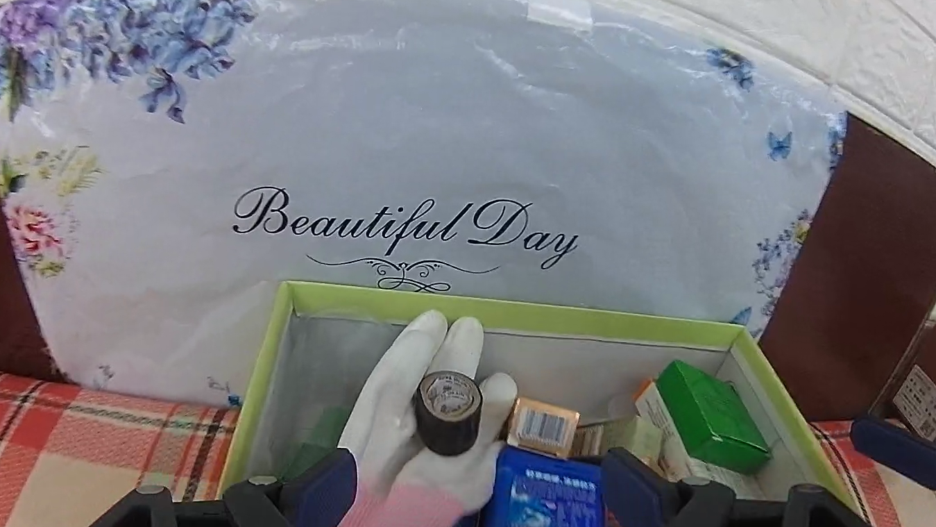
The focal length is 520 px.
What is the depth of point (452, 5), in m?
0.184
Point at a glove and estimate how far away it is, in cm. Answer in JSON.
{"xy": [413, 491], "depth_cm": 19.0}
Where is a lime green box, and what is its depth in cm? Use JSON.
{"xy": [587, 360], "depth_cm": 29.6}
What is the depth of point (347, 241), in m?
0.243
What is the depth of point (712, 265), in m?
0.274
